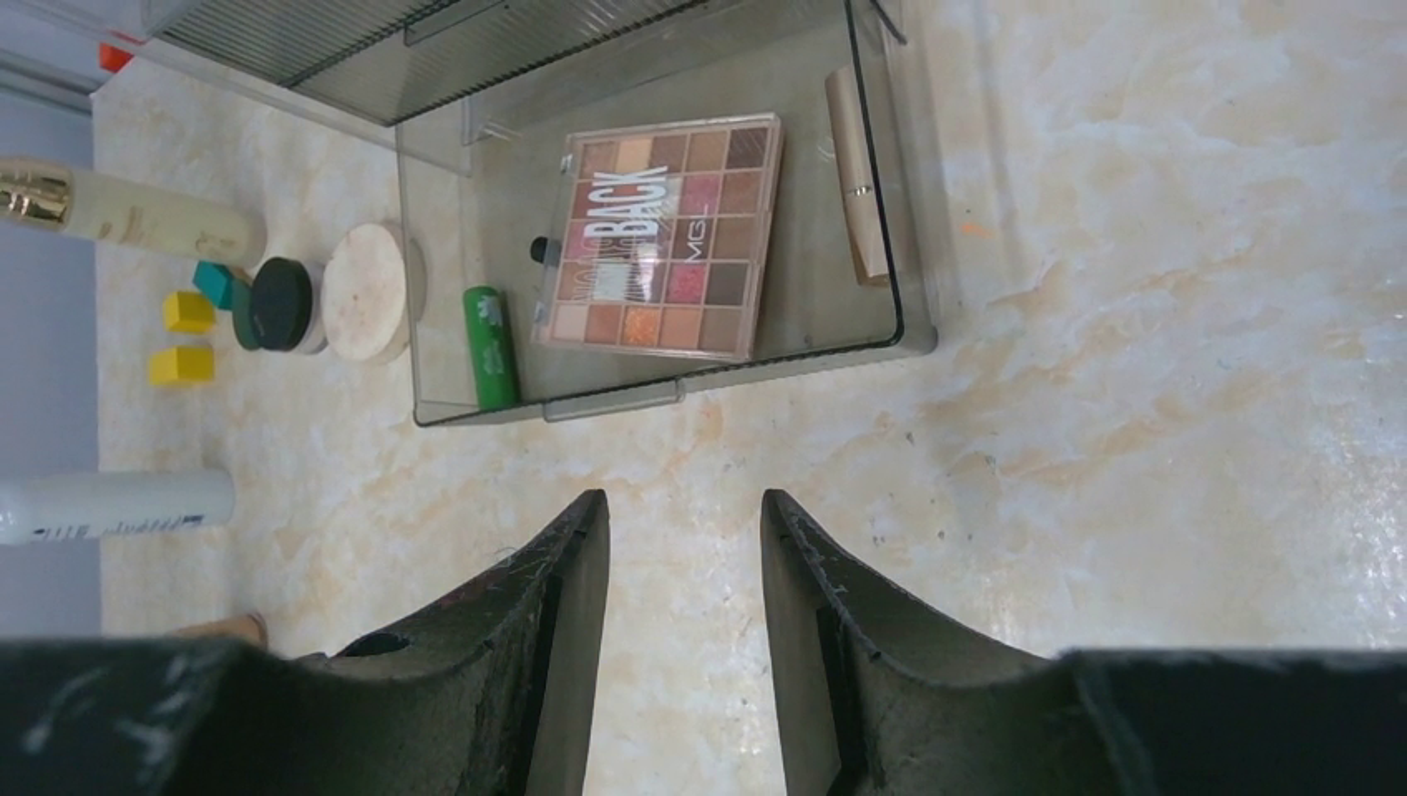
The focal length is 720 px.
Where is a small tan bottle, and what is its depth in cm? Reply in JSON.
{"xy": [65, 199], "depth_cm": 42.9}
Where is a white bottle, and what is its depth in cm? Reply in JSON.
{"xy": [95, 504], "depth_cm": 46.5}
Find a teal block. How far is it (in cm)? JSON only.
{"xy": [213, 281], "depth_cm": 53.7}
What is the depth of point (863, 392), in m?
0.281
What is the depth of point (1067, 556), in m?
0.241
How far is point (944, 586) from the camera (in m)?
0.261
